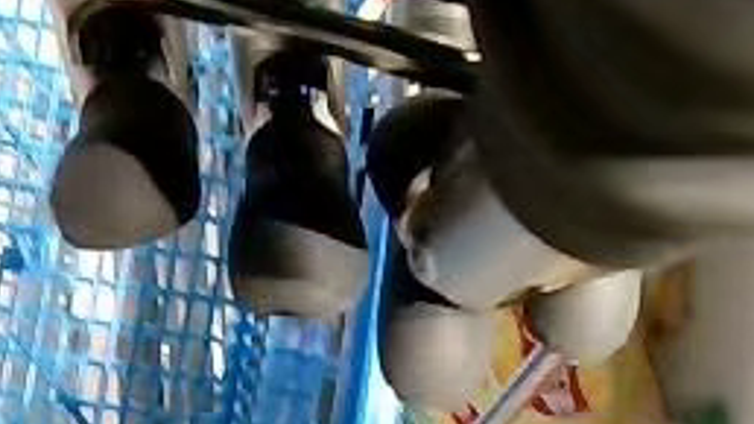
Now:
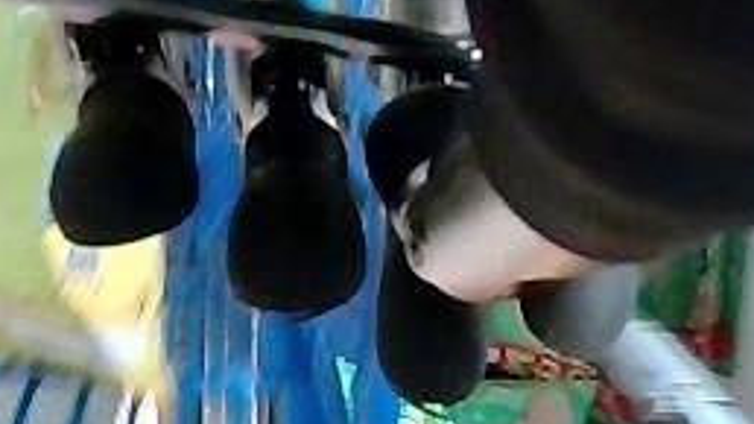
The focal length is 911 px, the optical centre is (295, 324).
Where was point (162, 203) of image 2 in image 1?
moved
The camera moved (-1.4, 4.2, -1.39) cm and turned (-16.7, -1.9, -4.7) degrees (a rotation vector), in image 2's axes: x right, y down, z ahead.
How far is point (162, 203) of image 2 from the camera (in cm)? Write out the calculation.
In image 1: it moved, so can't triangulate
Depth by eye ≈ 12.8 cm
